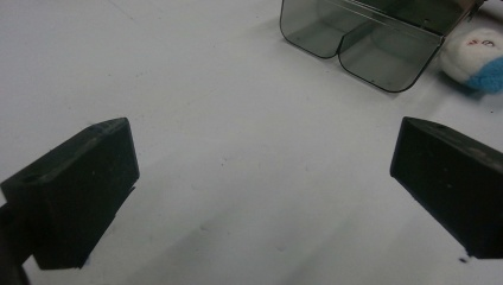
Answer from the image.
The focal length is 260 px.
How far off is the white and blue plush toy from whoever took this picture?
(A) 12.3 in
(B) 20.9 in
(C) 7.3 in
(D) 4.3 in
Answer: (C)
